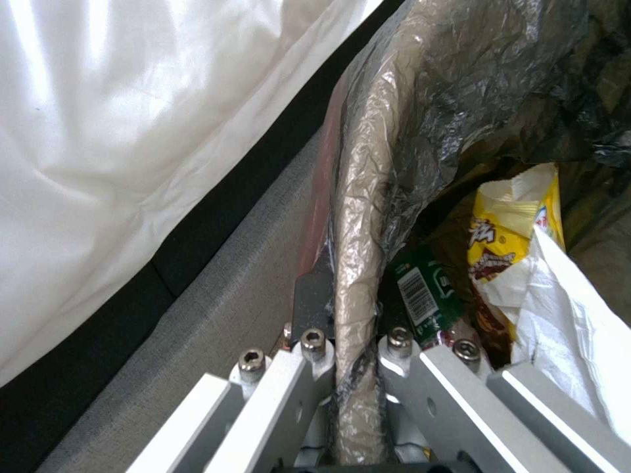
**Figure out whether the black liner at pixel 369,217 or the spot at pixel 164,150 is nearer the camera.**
black liner at pixel 369,217

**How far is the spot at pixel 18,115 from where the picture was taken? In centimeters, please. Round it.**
17

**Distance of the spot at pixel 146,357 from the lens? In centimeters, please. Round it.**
35

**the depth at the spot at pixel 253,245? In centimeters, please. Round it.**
43

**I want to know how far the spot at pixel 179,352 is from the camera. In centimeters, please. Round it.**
37

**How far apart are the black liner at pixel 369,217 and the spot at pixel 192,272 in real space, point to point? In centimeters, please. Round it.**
32

